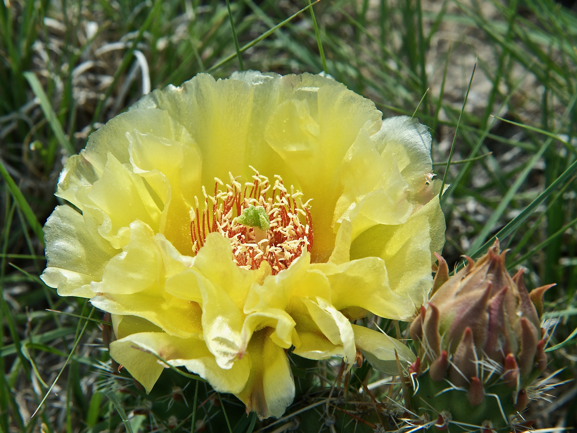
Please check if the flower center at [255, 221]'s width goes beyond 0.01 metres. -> yes
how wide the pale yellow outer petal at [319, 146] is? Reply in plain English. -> Something like 0.023 metres.
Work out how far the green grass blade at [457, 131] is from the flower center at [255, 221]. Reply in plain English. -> I'd say 0.046 metres.
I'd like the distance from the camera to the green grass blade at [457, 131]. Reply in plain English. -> About 0.182 metres from the camera.
